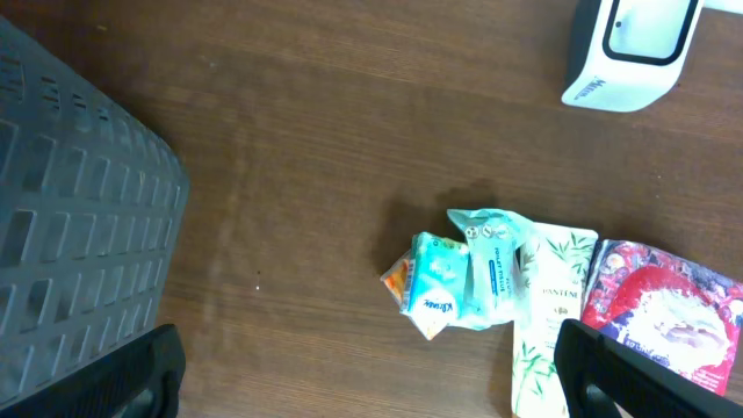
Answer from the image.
Looking through the camera, the packet at pixel (496, 228) is about three hundred fifty-five millimetres away.
With respect to the fingers, the packet at pixel (496, 228) is located on the right.
The side of the gripper that the grey crate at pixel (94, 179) is on is the left.
